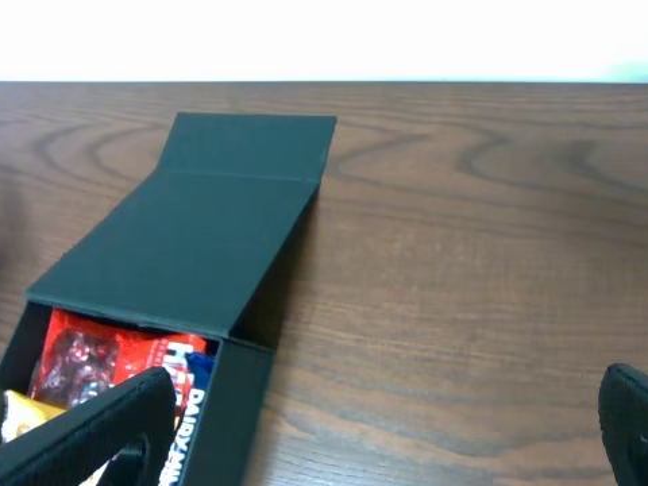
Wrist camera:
sideways alignment to the box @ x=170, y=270: Left: 177 millimeters
the red packet forward offset from the jaw tips along the tool axis: 214 millimeters
required lateral move for the red packet: Left
